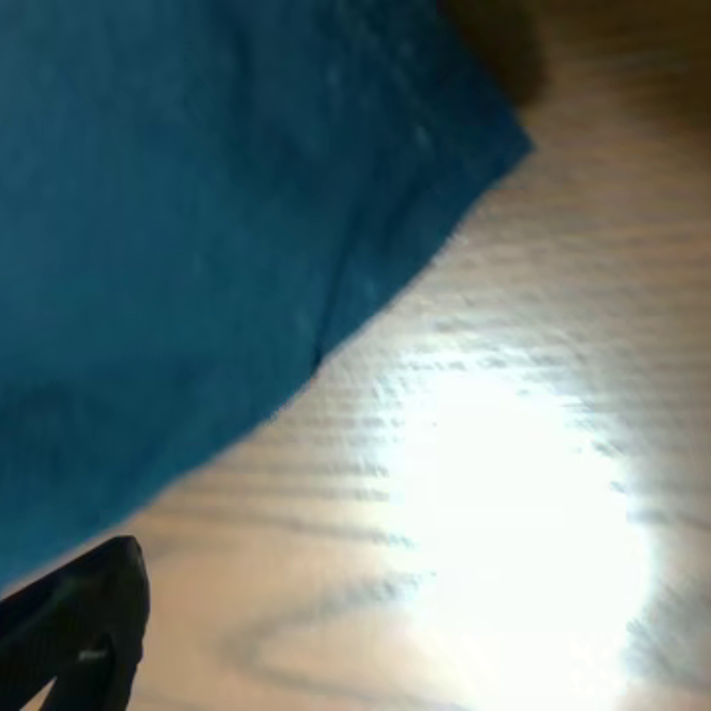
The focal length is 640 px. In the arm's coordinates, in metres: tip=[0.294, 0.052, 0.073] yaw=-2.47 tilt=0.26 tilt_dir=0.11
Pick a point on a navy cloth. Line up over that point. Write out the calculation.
Navy cloth: pixel (135, 186)
Where the gripper would land: (500, 399)
Gap right in the picture ≈ -0.102 m
Gap up in the picture ≈ 0.054 m
Picture right, in the arm's axes = (cos(yaw), sin(yaw)) = (cos(-2.47), sin(-2.47)) = (-0.783, -0.622)
Picture up, in the arm's axes = (-sin(yaw), cos(yaw)) = (0.622, -0.783)
Move = gap right * picture right + gap up * picture up = -0.102 * (-0.783, -0.622) + 0.054 * (0.622, -0.783) = (0.113, 0.021) m
Target = tip + move = (0.294, 0.052) + (0.113, 0.021) = (0.407, 0.073) m
Distance to move = sqrt(0.113^2 + 0.021^2) = 0.115 m
Already lined up (within 0.02 m)? 0.115 >= 0.02, so no
